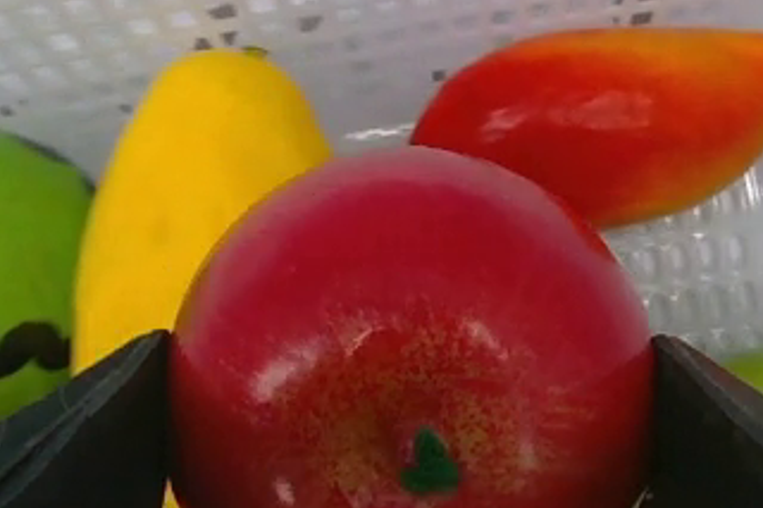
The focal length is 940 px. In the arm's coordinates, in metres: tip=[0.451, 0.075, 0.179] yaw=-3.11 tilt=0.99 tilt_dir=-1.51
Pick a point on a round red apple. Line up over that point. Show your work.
Round red apple: at (413, 354)
Going straight down, the gripper lands at: (410, 361)
Gap right in the picture: about 0.002 m
Gap up in the picture: about 0.001 m
Picture right, in the arm's axes = (cos(yaw), sin(yaw)) = (cos(-3.11), sin(-3.11)) = (-1.000, -0.032)
Picture up, in the arm's axes = (-sin(yaw), cos(yaw)) = (0.032, -1.000)
Move = gap right * picture right + gap up * picture up = 0.002 * (-1.000, -0.032) + 0.001 * (0.032, -1.000) = (-0.002, -0.001) m
New position = tip + move = (0.451, 0.075) + (-0.002, -0.001) = (0.449, 0.074) m
Length of the move = sqrt((-0.002)^2 + (-0.001)^2) = 0.002 m
Lined up already (within 0.02 m)? 0.002 < 0.02, so yes
